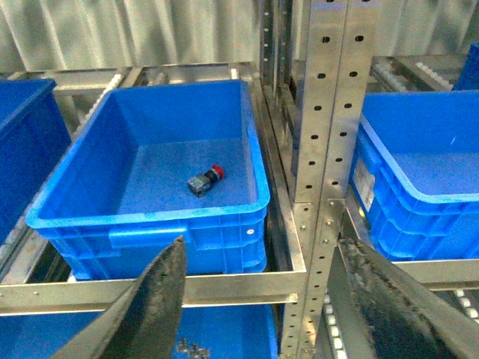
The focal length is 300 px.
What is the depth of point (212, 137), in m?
0.807
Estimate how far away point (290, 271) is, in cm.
48.0
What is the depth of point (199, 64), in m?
1.164
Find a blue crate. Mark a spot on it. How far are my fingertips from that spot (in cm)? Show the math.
Where the fingertips would meet: at (263, 250), depth ~ 10.0 cm
Blue crate: at (117, 201), depth ~ 64.1 cm
Forward = object depth - fingertip depth = 64.1 - 10.0 = 54.1 cm
Right of the fingertips ~ -27.2 cm
Down from the fingertips ~ 1.7 cm
Distance = sqrt(forward**2 + right**2 + down**2) = sqrt(54.1**2 + (-27.2)**2 + 1.7**2) = 60.6 cm
